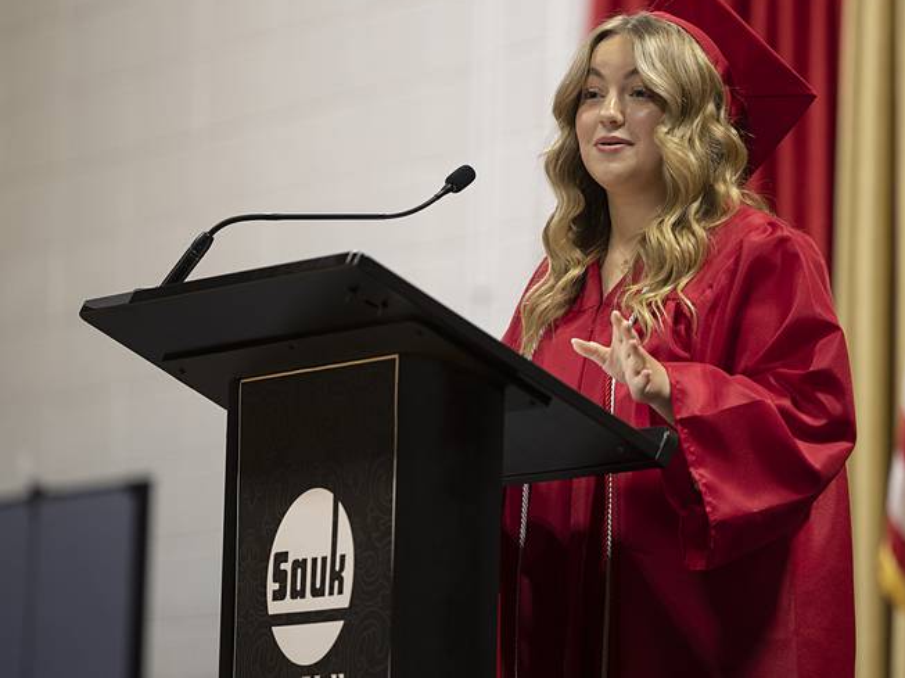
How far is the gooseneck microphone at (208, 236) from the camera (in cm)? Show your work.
Opposite edges: (180, 258), (476, 171)
True size across the view: about 36.6 cm
Size in the image = sqrt((476 - 180)^2 + (258 - 171)^2) = 309 px
Focal length: about 4240 px
Distance from the camera = focal length * true size / size in the image = 4240 * 36.6 / 309 = 502.2 cm
